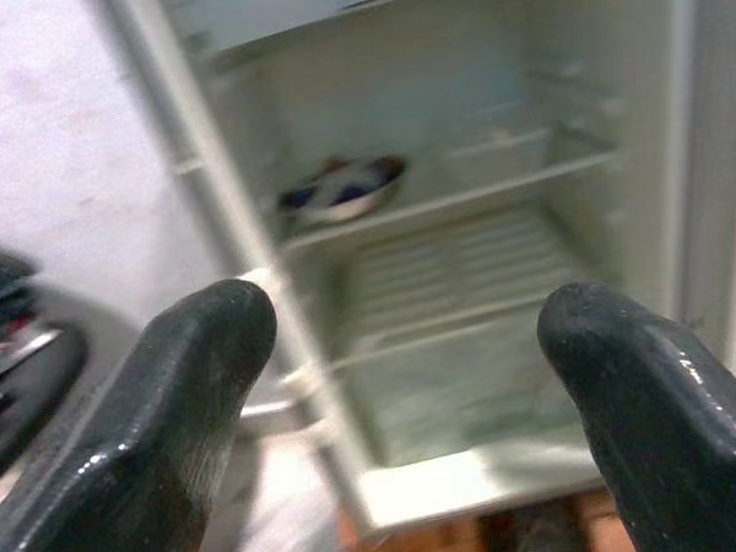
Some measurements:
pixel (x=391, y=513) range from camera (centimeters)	67.7
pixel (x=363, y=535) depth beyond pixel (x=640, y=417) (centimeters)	60.1
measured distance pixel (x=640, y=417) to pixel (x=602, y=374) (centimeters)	1.0
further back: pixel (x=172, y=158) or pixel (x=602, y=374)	pixel (x=172, y=158)
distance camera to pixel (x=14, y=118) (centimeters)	81.1
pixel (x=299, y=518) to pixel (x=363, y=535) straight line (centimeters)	32.9
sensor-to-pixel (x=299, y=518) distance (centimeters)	95.2
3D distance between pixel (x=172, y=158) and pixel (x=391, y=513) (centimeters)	53.8
